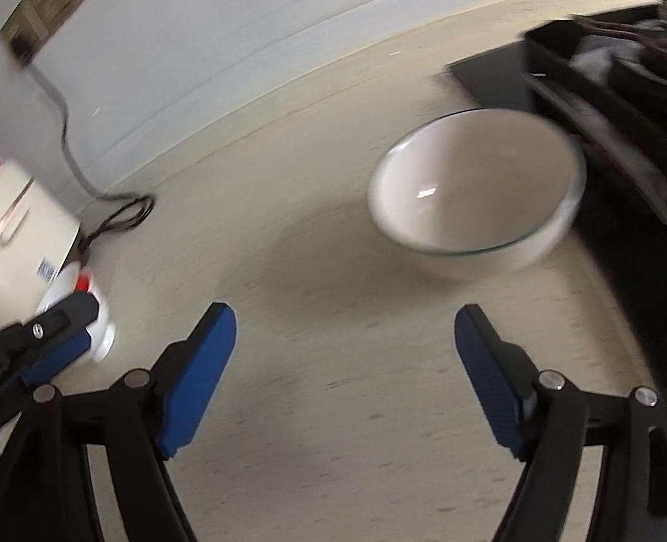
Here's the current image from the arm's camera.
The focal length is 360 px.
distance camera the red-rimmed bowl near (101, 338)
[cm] about 29.5 cm
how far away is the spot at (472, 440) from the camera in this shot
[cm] about 14.1 cm
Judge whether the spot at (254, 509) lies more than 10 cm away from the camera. yes
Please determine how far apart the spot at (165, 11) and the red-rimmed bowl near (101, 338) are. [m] about 0.386 m
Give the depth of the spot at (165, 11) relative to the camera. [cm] about 31.7 cm
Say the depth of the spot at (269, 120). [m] about 0.437 m
